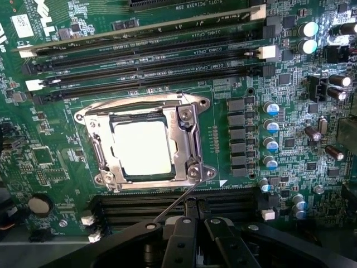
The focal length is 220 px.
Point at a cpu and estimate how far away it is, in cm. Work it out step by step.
Position in the image: (142, 147)
Edges: (113, 150), (169, 146)
Span in the image = √((169 − 113)² + (150 − 146)²) = 56 px
Actual span ≈ 4.4 cm
Distance = focal length × actual span ÷ span in the image = 220 × 4.4 ÷ 56 = 17.3 cm
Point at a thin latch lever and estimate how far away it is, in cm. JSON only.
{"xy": [173, 205], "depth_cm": 18.0}
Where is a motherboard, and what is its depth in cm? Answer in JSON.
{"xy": [51, 162], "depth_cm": 19.0}
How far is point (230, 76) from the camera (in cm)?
14.4
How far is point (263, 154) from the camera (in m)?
0.165
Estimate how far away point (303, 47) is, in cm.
12.8
